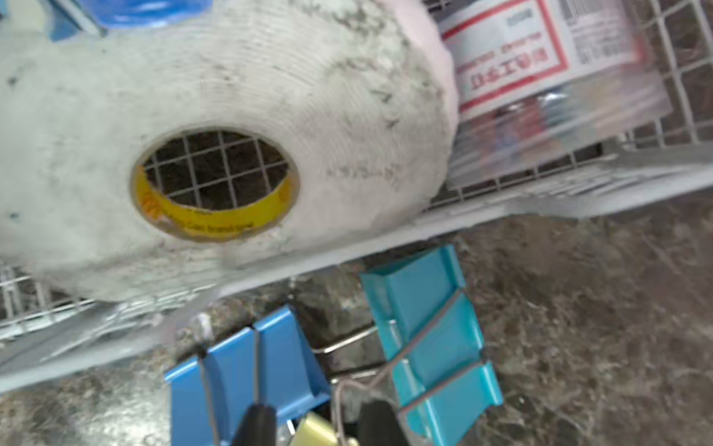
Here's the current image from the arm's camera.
Say the depth of the dirty white tape roll at column 85, row 123. Round it. Answer: 4 in
Say the depth of point column 572, row 433. Round it. Answer: 7 in
Say the depth of point column 544, row 71. Round it. Answer: 5 in
Say the depth of point column 333, row 360. Round it. Answer: 7 in
Say the depth of point column 320, row 220. Round it. Answer: 5 in
Say the depth of point column 192, row 388. Round it. Answer: 7 in
